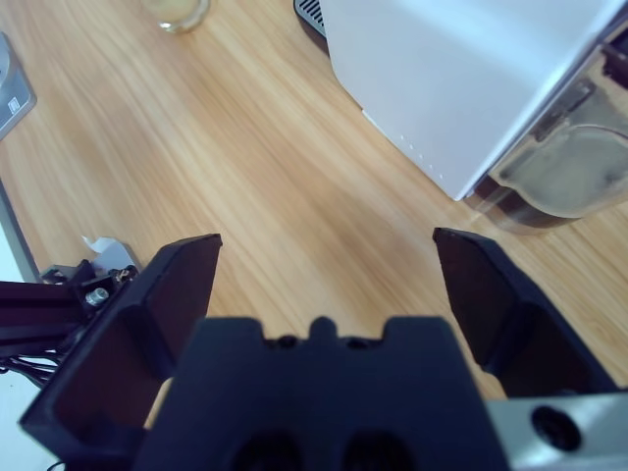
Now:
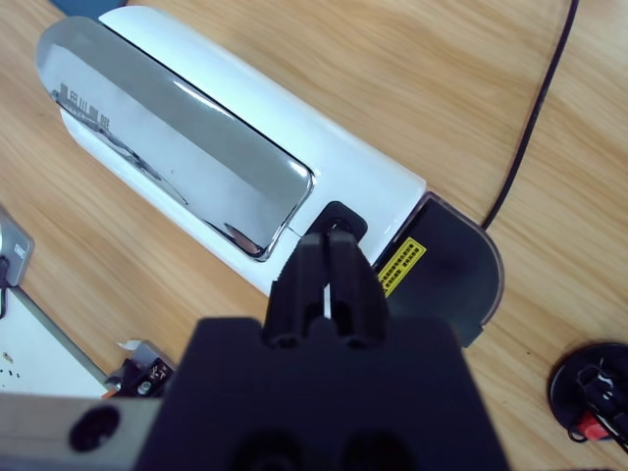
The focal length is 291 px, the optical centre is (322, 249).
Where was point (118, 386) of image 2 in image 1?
[59, 284]
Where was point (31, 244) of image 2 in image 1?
[32, 101]
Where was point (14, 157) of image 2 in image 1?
[62, 13]
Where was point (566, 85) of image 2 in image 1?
out of view
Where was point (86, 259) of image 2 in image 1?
[91, 127]
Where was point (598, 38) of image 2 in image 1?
out of view
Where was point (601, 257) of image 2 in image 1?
out of view
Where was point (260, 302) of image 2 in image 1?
[309, 218]
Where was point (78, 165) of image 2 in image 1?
[133, 26]
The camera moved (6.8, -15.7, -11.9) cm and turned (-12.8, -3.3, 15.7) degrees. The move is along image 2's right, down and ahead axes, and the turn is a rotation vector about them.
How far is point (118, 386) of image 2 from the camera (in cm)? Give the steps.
Same point in image 1: (59, 284)
Lens distortion: small
Corrected for the turn = (59, 284) rotated by (12.8, 3.3, -15.7) degrees = (103, 282)
Parallax in y = 282 - 386 = -104 px
Pixels from centre = 282 - 249 = 33 px
Depth = (focal length * move down - pixels from centre * move ahead) / parallax = (291 * (-15.7) - 33 * (-11.9)) / (-104) = (-4568.7 - (-392.7)) / (-104) = -4176 / (-104) = 40.2 cm
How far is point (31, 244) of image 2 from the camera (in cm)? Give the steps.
Same point in image 1: (32, 101)
Lens distortion: too large to triangulate
Depth by eye: about 46.6 cm
